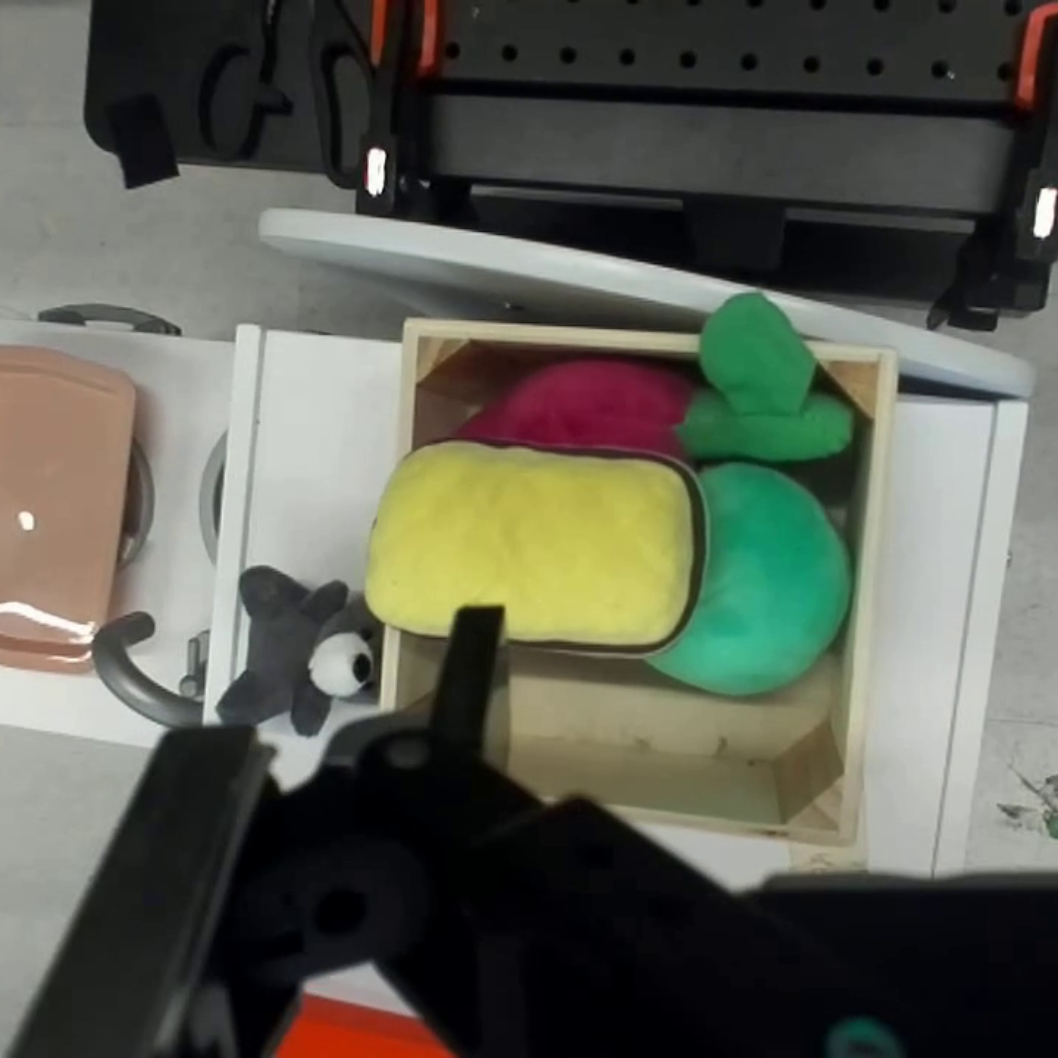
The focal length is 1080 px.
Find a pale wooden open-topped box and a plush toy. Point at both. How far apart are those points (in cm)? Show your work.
Pale wooden open-topped box: pixel (739, 766), depth ≈ 33.8 cm
Plush toy: pixel (309, 626), depth ≈ 34.3 cm
Offset in the image plane ≈ 14.3 cm
Depth offset = 34.3 − 33.8 = 0.5 cm
Straight-line distance = √(offset in the image plane² + depth offset²) = √(14.3² + 0.5²) = 14.3 cm
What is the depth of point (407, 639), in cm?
30.9
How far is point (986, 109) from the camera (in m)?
0.440
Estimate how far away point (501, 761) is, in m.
0.143
